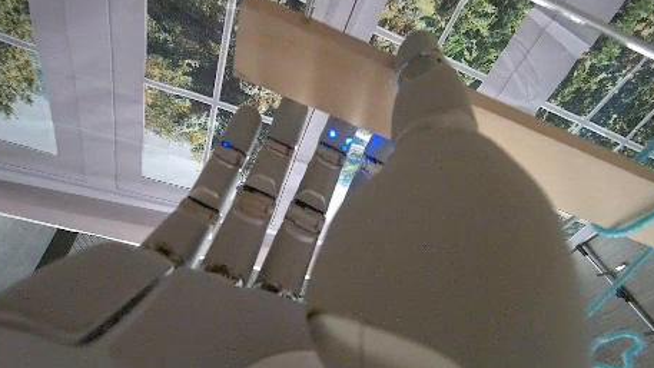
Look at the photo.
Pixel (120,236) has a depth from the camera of 74.3 centimetres.
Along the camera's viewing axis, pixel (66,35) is 48.1 centimetres out.
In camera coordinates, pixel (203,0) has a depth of 47.9 centimetres.
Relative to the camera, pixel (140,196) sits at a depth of 67.7 centimetres.
